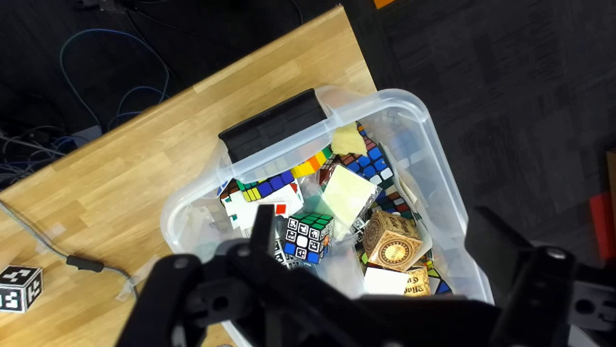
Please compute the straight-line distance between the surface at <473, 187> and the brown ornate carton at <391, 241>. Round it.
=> 1.2 m.
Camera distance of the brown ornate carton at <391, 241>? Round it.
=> 0.5 m.
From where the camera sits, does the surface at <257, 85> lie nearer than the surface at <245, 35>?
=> Yep.
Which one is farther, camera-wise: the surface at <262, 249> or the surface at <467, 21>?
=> The surface at <467, 21>.
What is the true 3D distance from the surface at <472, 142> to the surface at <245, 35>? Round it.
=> 1.0 m.
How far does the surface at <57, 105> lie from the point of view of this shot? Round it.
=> 1.2 m.
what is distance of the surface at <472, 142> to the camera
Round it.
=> 1.5 m.
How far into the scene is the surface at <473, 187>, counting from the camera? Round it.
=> 1.6 m.
